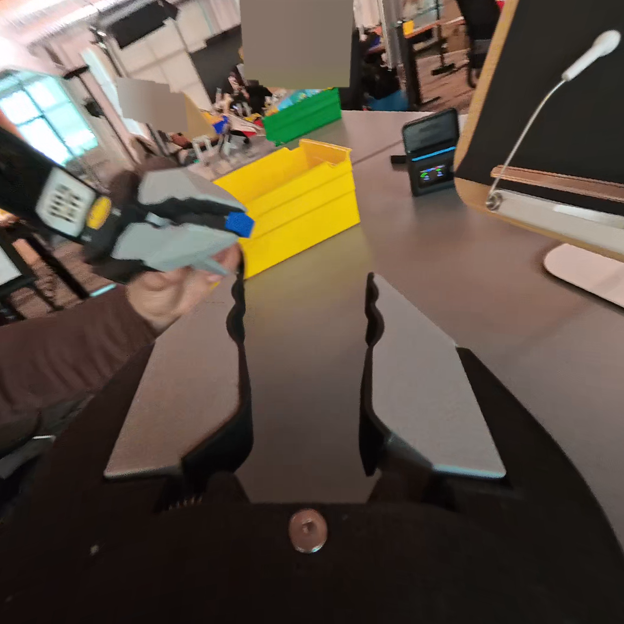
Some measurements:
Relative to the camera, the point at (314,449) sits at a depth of 234 millimetres.
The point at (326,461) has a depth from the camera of 224 millimetres.
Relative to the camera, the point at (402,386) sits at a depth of 81 millimetres.
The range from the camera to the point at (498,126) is 237 millimetres.
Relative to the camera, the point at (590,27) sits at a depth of 182 millimetres.
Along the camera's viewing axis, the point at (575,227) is 176 millimetres out.
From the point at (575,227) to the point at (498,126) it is 109 millimetres.
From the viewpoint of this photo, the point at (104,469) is 61 millimetres away.
